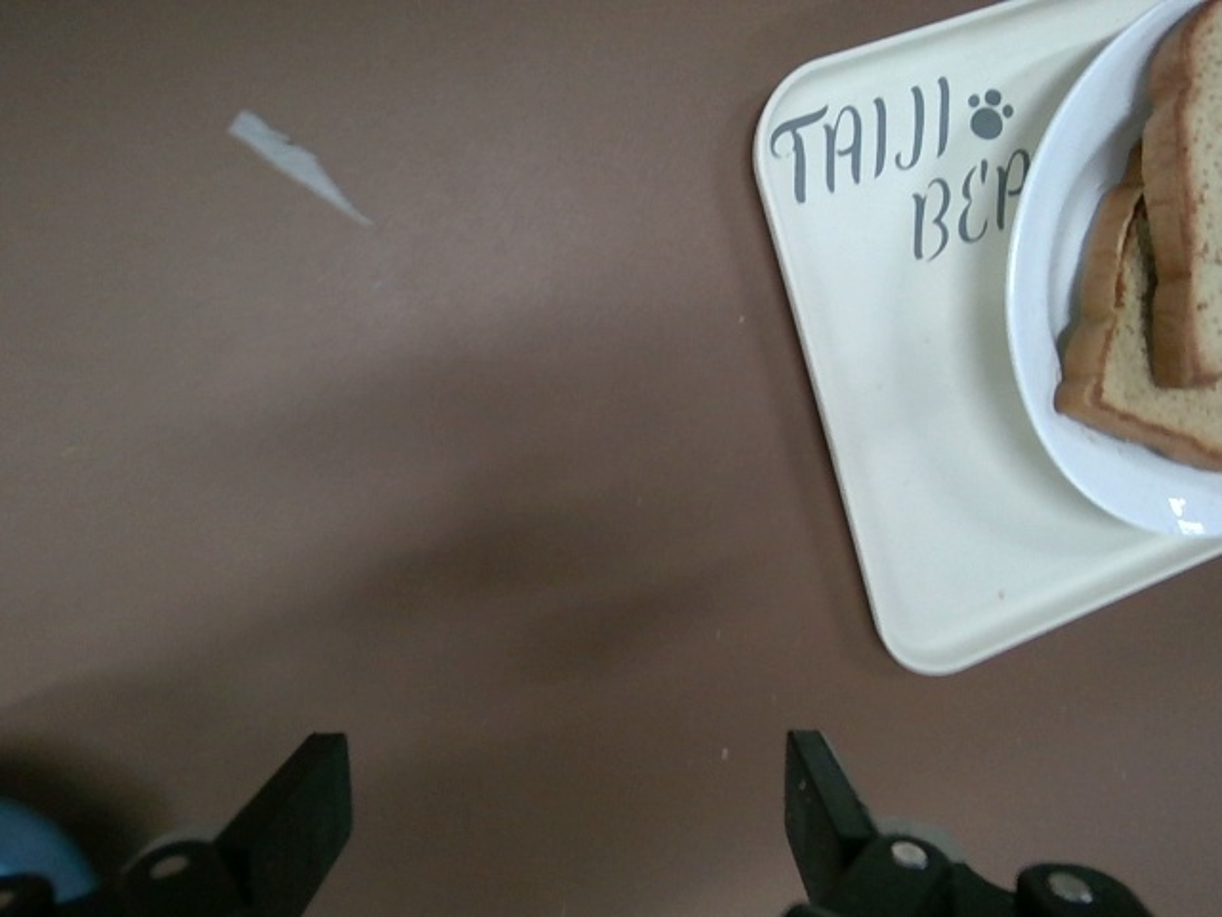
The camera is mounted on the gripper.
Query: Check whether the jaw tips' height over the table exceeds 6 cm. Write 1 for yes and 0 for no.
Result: 1
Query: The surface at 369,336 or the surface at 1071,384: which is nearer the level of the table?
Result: the surface at 369,336
